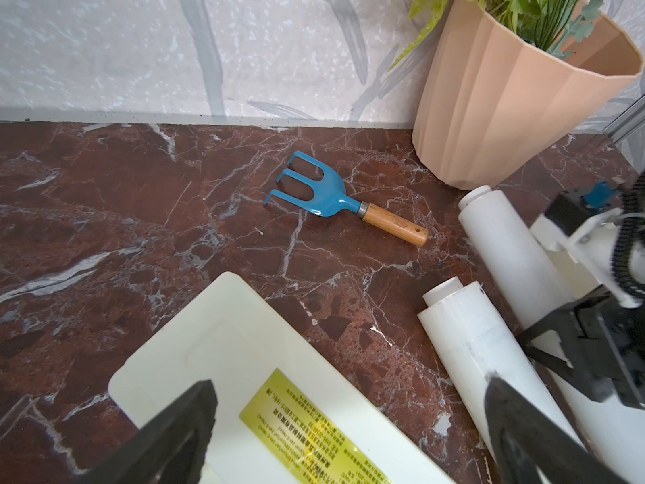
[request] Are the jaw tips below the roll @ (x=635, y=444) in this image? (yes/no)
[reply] no
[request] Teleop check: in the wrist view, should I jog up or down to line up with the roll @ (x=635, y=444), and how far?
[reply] 14.0 cm down
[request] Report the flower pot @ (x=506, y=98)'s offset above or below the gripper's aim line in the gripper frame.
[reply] 8.5 cm up
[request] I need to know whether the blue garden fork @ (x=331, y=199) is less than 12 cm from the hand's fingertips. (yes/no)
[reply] no
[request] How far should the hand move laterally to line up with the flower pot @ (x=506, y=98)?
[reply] 15.7 cm to the right
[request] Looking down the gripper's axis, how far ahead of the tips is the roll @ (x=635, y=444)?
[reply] 5.8 cm
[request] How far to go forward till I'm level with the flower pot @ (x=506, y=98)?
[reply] 23.5 cm
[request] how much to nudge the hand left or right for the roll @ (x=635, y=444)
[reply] 22.5 cm to the right
